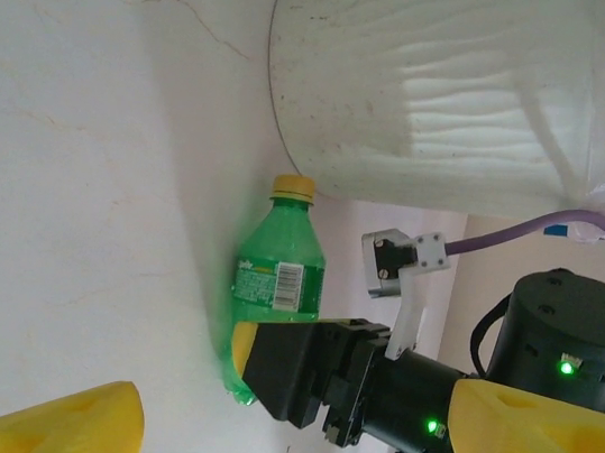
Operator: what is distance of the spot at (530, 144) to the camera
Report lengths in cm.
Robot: 22.1 cm
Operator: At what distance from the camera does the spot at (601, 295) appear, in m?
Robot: 0.200 m
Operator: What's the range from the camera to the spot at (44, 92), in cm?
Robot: 20.4 cm
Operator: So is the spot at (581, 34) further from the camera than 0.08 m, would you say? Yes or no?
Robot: yes
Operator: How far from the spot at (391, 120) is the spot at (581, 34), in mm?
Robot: 103 mm
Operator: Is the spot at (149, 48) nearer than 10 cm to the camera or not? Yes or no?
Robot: no
